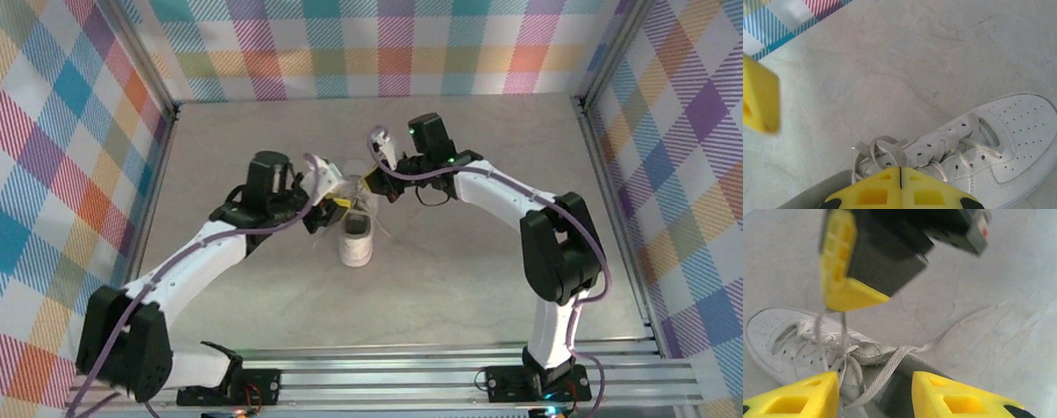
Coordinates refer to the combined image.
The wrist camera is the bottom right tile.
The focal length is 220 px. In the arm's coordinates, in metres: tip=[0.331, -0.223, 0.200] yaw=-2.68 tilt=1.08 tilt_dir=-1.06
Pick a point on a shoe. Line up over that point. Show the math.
Shoe: at (781, 339)
Spot straight below the gripper: (886, 415)
Error right in the image: about -0.108 m
Error up in the image: about 0.075 m
Image right, in the arm's axes = (cos(yaw), sin(yaw)) = (cos(-2.68), sin(-2.68)) = (-0.895, -0.445)
Image up, in the arm's axes = (-sin(yaw), cos(yaw)) = (0.445, -0.895)
Move = error right * image right + error up * image up = -0.108 * (-0.895, -0.445) + 0.075 * (0.445, -0.895) = (0.130, -0.019) m
Target = tip + move = (0.331, -0.223) + (0.130, -0.019) = (0.461, -0.242) m
Length of the move = sqrt(0.130^2 + (-0.019)^2) = 0.131 m
Lined up before the move (within 0.02 m)? 0.131 >= 0.02, so no
